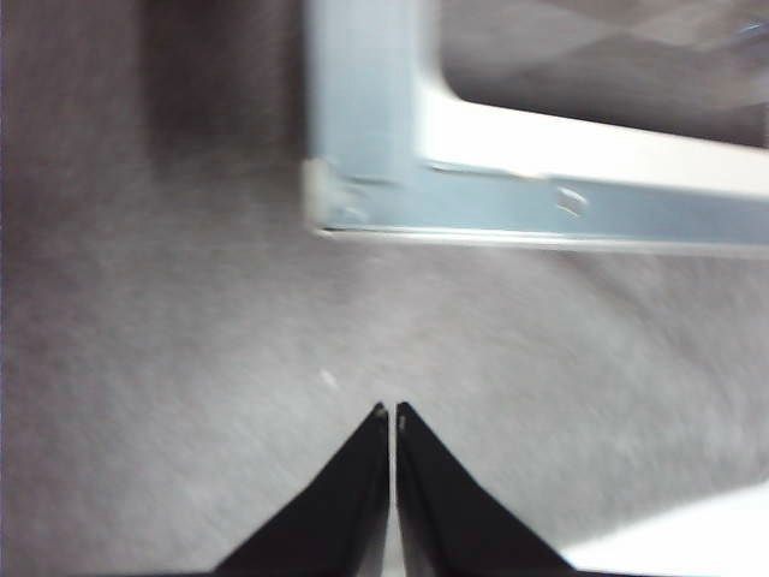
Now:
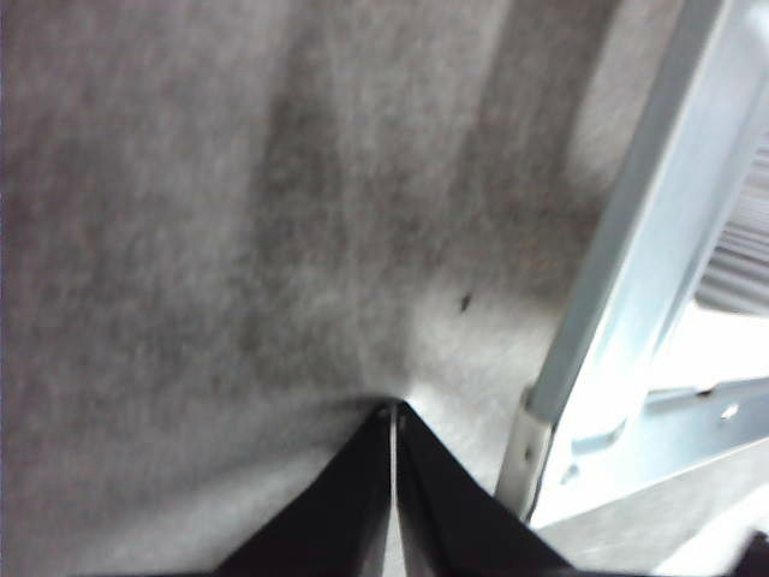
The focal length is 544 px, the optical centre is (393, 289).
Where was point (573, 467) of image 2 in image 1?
[362, 192]
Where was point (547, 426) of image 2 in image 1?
[323, 164]
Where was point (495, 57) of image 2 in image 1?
out of view
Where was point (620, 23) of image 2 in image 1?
out of view
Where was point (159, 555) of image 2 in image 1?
[138, 325]
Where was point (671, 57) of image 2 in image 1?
out of view
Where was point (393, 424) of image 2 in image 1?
on the gripper
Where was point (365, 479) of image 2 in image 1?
on the gripper
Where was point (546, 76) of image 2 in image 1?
out of view
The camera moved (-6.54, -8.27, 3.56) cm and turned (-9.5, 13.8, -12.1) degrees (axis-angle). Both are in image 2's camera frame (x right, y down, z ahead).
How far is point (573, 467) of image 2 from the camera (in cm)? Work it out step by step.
Same point in image 1: (362, 192)
Lens distortion: small
Without the rotation = (362, 192) rotated by (9.5, -13.8, 12.1) degrees = (256, 70)
Disparity in y = 70 - 467 = -397 px
Pixels from centre = 70 - 289 = -219 px
Depth = (focal length * move down - pixels from centre * move ahead) / disparity = (544 * (-8.27) - (-219) * 3.56) / (-397) = (-4498.88 - (-779.64)) / (-397) = -3719.24 / (-397) = 9.4 cm
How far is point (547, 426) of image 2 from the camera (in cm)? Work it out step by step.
Same point in image 1: (323, 164)
Lens distortion: small
Without the rotation = (323, 164) rotated by (9.5, -13.8, 12.1) degrees = (217, 25)
Disparity in y = 25 - 426 = -401 px
Pixels from centre = 25 - 289 = -264 px
Depth = (focal length * move down - pixels from centre * move ahead) / disparity = (544 * (-8.27) - (-264) * 3.56) / (-401) = (-4498.88 - (-939.84)) / (-401) = -3559.04 / (-401) = 8.9 cm
